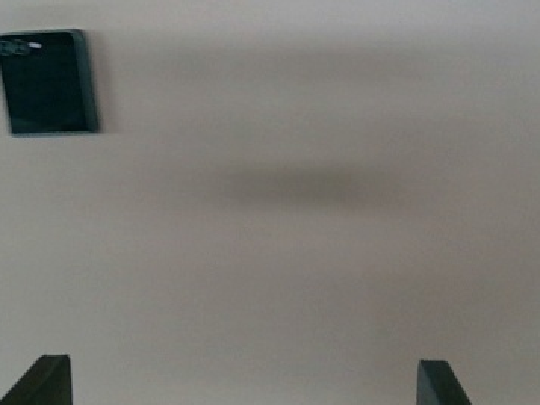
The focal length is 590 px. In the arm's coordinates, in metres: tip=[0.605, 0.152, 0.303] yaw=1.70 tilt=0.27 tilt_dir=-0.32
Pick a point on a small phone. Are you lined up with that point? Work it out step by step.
Small phone: at (44, 64)
Going straight down, the gripper lands at: (315, 102)
Gap right in the picture ≈ -0.209 m
Gap up in the picture ≈ 0.032 m
Picture right, in the arm's axes = (cos(yaw), sin(yaw)) = (cos(1.70), sin(1.70)) = (-0.129, 0.992)
Picture up, in the arm's axes = (-sin(yaw), cos(yaw)) = (-0.992, -0.129)
Move = gap right × picture right + gap up × picture up = -0.209 × (-0.129, 0.992) + 0.032 × (-0.992, -0.129) = (-0.005, -0.211) m
Goal = tip + move = (0.605, 0.152) + (-0.005, -0.211) = (0.600, -0.059) m
Distance to move = √((-0.005)² + (-0.211)²) = 0.211 m
Lined up (within 0.02 m)? 0.211 ≥ 0.02, so no
